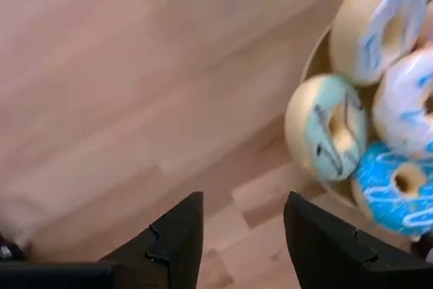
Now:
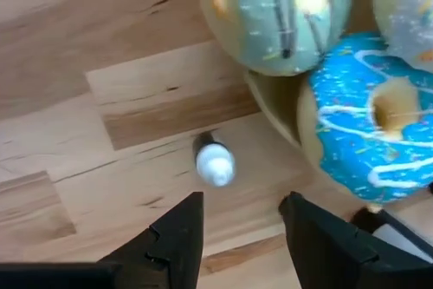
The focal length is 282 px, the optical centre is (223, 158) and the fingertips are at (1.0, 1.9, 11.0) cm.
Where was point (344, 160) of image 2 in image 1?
[386, 216]
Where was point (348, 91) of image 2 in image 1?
[377, 179]
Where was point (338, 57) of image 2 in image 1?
[366, 162]
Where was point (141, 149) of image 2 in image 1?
[264, 226]
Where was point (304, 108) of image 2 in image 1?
[355, 189]
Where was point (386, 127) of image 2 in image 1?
[407, 190]
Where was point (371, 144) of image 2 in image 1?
[399, 204]
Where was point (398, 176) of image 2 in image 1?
[422, 218]
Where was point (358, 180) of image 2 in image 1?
[397, 226]
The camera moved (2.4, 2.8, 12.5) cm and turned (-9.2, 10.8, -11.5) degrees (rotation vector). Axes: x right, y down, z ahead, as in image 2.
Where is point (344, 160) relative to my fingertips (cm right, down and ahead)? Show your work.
In image 1: (386, 216)
Lens distortion: small
Corrected for the turn = (386, 216) rotated by (9.2, -10.8, 11.5) degrees = (310, 190)
Parallax in x = 310 - 344 = -34 px
Pixels from centre = 310 - 223 = 87 px
Depth = (focal length × move right - pixels from centre × move ahead) / parallax = (282 × 2.4 - 87 × 12.5) / (-34) = (676.8 - 1087.5) / (-34) = -410.7 / (-34) = 12.1 cm
Right of the camera = (x - centre x) × depth / focal length = (344 - 223) × 12.1 / 282 = 5.2 cm
Down from the camera = (y - centre y) × depth / focal length = (160 - 158) × 12.1 / 282 = 0.1 cm
From the fingertips = (right, down, depth) - fingertips = (5.2, 0.1, 12.1) - (1.0, 1.9, 11.0) = (4.2, -1.8, 1.1) cm
Between the fingers? no
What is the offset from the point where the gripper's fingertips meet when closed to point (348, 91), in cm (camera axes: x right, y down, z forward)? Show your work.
In image 1: (377, 179)
Lens distortion: small
Corrected for the turn = (377, 179) rotated by (9.2, -10.8, 11.5) degrees = (311, 157)
Parallax in y = 157 - 91 = 66 px
Pixels from centre = 157 - 158 = -1 px
Depth = (focal length × move down - pixels from centre × move ahead) / parallax = (282 × 2.8 - (-1) × 12.5) / 66 = (789.6 - (-12.5)) / 66 = 802.1 / 66 = 12.2 cm
Right of the camera = (x - centre x) × depth / focal length = (348 - 223) × 12.2 / 282 = 5.4 cm
Down from the camera = (y - centre y) × depth / focal length = (91 - 158) × 12.2 / 282 = -2.9 cm
From the fingertips = (right, down, depth) - fingertips = (5.4, -2.9, 12.2) - (1.0, 1.9, 11.0) = (4.4, -4.8, 1.2) cm
Between the fingers? no
